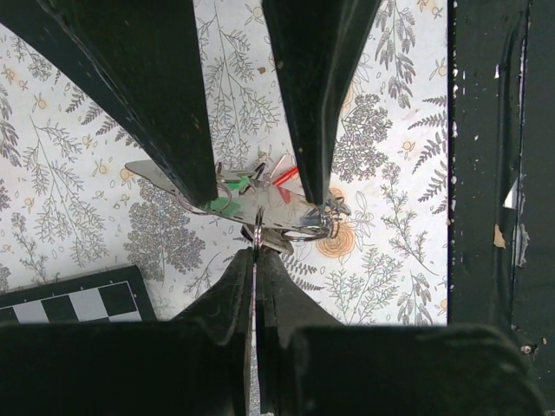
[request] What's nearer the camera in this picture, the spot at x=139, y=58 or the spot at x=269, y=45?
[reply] the spot at x=139, y=58
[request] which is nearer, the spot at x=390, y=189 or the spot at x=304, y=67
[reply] the spot at x=304, y=67
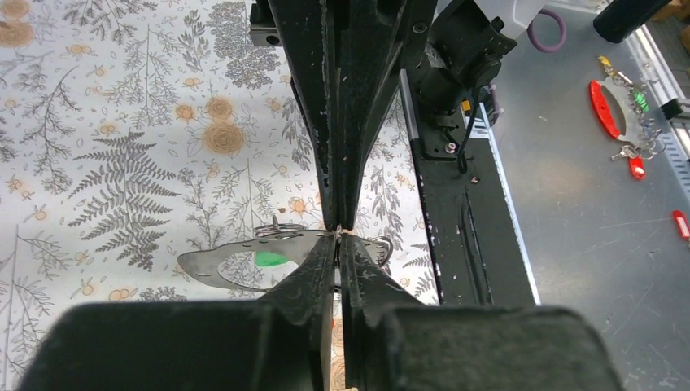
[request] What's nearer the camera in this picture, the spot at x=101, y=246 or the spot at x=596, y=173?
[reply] the spot at x=101, y=246
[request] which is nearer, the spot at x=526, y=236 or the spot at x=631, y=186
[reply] the spot at x=526, y=236
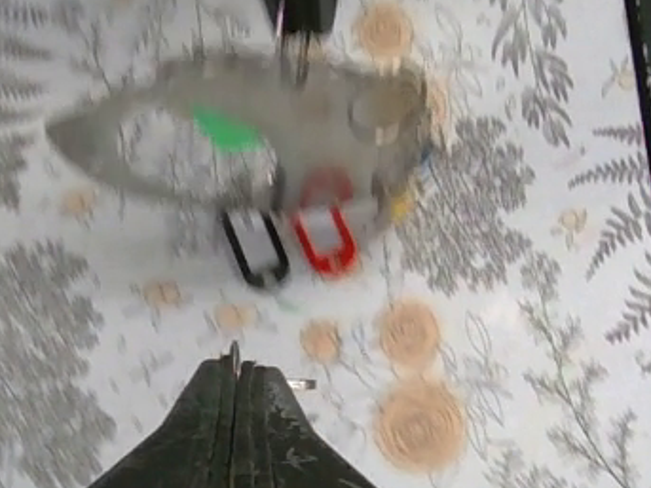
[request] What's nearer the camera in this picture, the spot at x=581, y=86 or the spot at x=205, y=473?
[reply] the spot at x=205, y=473
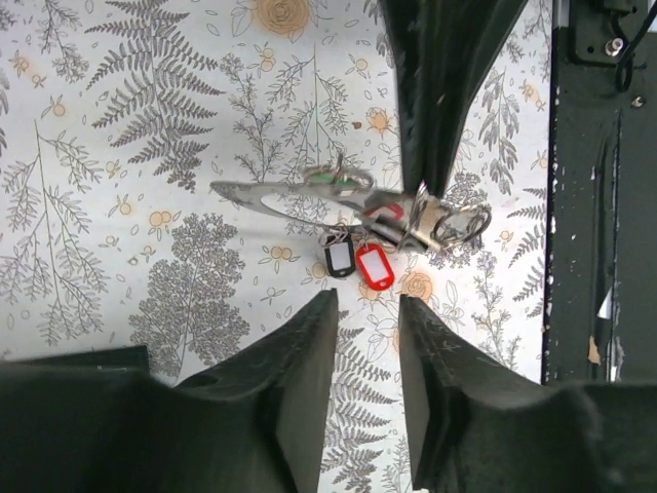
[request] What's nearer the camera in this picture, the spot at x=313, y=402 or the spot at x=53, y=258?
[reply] the spot at x=313, y=402
